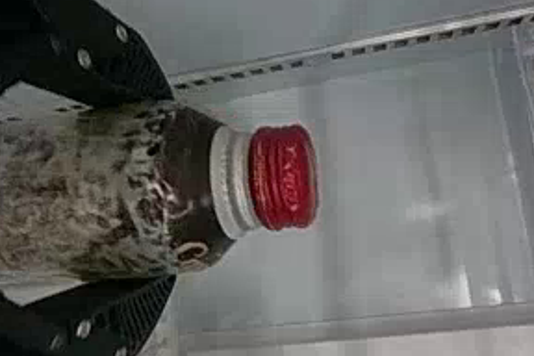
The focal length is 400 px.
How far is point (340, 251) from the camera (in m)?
0.289
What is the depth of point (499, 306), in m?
0.267
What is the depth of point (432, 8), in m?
0.230
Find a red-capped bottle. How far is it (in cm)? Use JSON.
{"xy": [123, 191], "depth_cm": 13.7}
